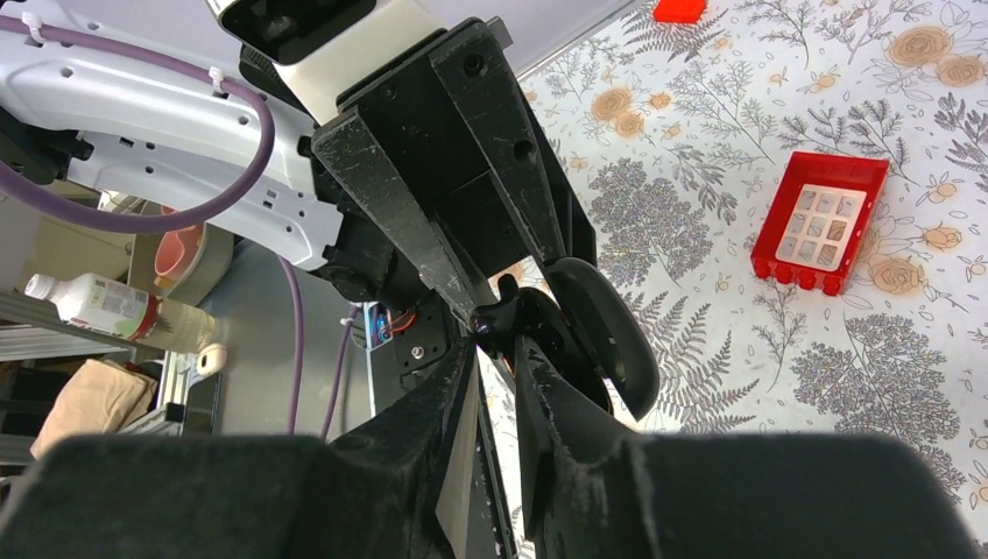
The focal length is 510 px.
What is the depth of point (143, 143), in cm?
36.2
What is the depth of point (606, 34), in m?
0.601
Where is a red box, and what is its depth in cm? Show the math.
Position in the image: (804, 253)
Endpoints: (794, 279), (842, 157)
Span in pixels = sqrt((842 - 794)^2 + (279 - 157)^2) = 131 px
Real span ≈ 10.1 cm
Distance from the camera = focal length * real span / span in pixels = 510 * 10.1 / 131 = 39.3 cm
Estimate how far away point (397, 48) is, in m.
0.176
